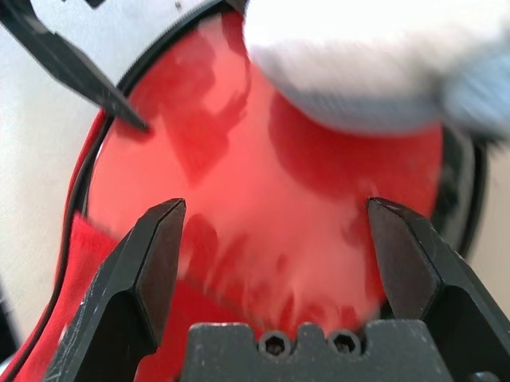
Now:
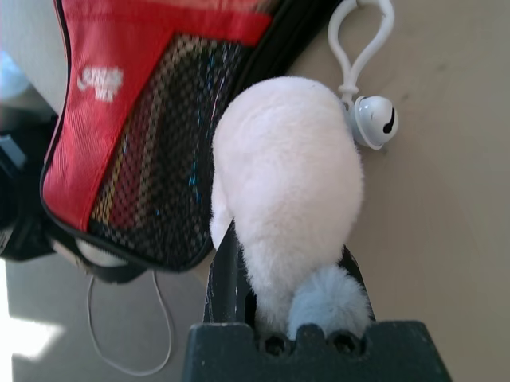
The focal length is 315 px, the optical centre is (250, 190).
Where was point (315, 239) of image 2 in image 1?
out of view
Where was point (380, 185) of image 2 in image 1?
out of view
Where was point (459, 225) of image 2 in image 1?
out of view
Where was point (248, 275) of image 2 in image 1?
moved
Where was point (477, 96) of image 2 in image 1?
out of view
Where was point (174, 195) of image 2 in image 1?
out of view
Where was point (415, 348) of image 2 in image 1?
on the gripper
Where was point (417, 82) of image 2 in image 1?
out of view
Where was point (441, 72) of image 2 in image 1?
out of view
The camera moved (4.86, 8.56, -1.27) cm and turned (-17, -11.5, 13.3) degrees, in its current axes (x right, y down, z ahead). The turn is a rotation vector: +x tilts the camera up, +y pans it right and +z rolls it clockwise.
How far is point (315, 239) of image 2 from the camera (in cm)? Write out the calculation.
In image 1: out of view, so can't triangulate
Estimated depth ≈ 8.5 cm
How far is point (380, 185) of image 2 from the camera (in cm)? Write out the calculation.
In image 1: out of view, so can't triangulate
Estimated depth ≈ 13.8 cm
